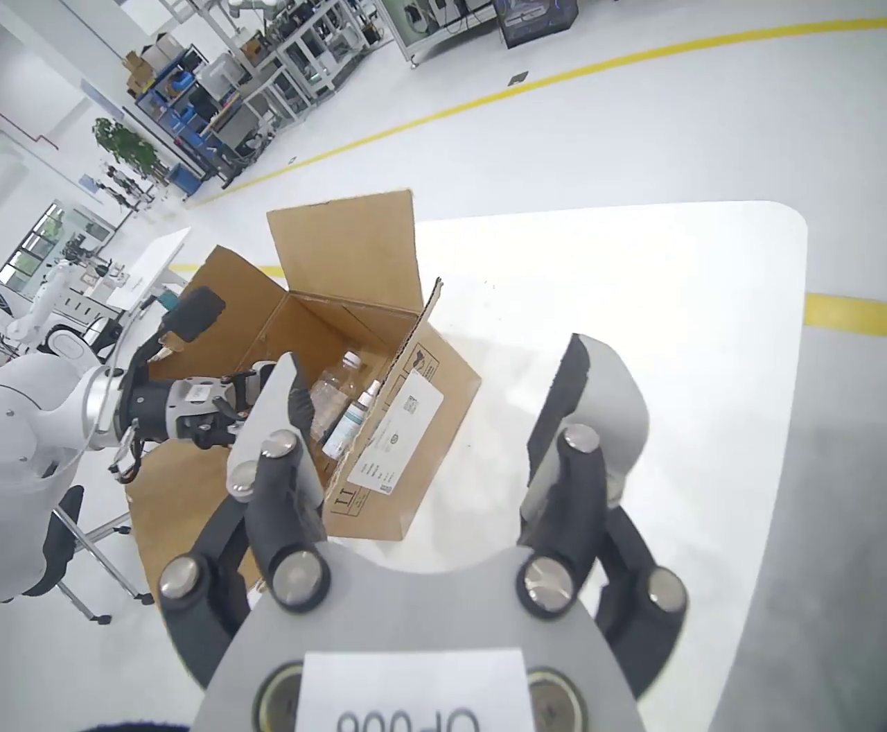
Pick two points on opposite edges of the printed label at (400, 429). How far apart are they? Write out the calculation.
Actual size ≈ 12.7 cm
Endpoints: (368, 488), (428, 381)
Size in the image = √((428 - 368)² + (488 - 381)²) = 123 px
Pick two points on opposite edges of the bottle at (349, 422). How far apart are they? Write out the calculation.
Actual size ≈ 13.6 cm
Endpoints: (329, 456), (377, 380)
Size in the image = √((377 - 329)² + (456 - 380)²) = 90 px
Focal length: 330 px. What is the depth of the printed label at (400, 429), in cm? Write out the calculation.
Distance from the camera = focal length · actual size / size in the image = 330 · 12.7 / 123 = 34.1 cm
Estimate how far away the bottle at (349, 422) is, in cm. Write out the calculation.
Distance from the camera = focal length · actual size / size in the image = 330 · 13.6 / 90 = 49.9 cm
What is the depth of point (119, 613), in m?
1.53
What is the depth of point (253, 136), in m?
4.92
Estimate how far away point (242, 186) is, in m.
4.33
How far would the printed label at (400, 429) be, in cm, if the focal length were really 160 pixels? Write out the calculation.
Distance from the camera = focal length · actual size / size in the image = 160 · 12.7 / 123 = 16.5 cm
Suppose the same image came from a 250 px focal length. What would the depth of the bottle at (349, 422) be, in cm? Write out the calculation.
Distance from the camera = focal length · actual size / size in the image = 250 · 13.6 / 90 = 37.8 cm
